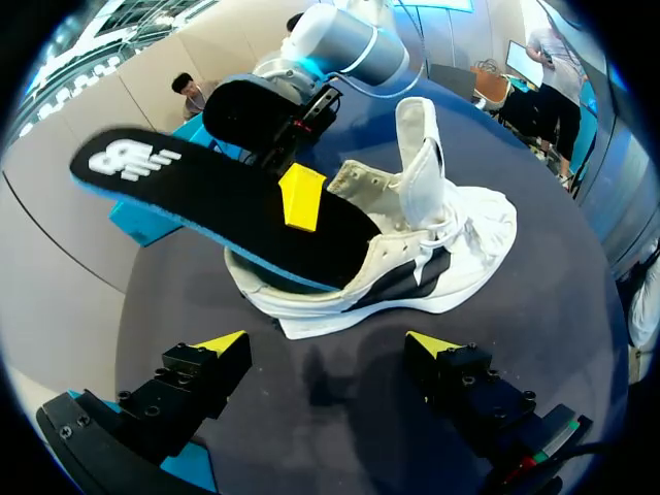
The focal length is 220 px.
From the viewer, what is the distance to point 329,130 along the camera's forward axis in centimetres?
43.2

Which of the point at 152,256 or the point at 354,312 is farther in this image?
the point at 152,256

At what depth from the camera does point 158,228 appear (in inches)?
15.23

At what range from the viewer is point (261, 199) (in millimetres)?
127

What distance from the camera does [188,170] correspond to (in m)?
0.106

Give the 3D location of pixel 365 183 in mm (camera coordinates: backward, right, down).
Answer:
(-161, 29, -54)

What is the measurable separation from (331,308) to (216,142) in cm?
43.0

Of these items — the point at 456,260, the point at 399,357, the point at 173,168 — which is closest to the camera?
the point at 173,168

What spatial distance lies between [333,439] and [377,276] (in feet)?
0.541

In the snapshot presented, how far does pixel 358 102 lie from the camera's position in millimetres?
495

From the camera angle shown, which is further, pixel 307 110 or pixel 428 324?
pixel 428 324

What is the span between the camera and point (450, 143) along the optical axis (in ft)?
1.037

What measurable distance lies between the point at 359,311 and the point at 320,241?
0.085 m

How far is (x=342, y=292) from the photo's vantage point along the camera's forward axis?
5.61 inches

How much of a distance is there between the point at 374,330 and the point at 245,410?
170 millimetres

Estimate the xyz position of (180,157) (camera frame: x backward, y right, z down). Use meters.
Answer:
(-0.095, -0.084, -0.055)

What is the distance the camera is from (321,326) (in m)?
0.198

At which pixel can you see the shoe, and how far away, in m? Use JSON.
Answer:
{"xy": [434, 258], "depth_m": 0.155}
